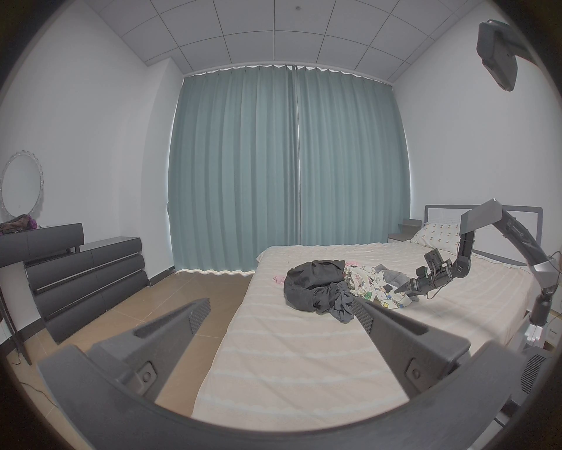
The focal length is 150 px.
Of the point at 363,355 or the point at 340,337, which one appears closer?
the point at 363,355

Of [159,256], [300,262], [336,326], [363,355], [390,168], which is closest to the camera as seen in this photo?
[363,355]

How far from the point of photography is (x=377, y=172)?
1732 mm

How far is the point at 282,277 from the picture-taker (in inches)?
31.35

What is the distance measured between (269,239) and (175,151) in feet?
5.540

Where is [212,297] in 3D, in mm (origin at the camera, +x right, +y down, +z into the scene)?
(-644, 688, 1284)

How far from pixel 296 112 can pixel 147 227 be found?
2204mm

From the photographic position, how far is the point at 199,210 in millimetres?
1738

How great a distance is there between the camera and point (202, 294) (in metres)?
1.312

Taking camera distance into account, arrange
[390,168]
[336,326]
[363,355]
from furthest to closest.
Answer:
[390,168] → [336,326] → [363,355]

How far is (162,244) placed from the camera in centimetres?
157.3

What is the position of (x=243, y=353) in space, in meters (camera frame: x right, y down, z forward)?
(-0.094, 0.333, 0.315)

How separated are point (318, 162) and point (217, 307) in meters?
1.840

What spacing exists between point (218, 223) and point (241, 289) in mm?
822

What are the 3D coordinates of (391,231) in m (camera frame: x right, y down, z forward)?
(1.574, 0.088, 1.839)

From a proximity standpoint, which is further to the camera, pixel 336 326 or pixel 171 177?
pixel 171 177

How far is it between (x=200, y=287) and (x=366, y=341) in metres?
1.601

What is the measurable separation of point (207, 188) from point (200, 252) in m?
0.813

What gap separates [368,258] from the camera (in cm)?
102.3

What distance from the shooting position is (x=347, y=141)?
1.680 m

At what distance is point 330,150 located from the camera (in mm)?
1688

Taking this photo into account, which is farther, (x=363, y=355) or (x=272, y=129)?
(x=272, y=129)

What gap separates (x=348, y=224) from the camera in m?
1.792
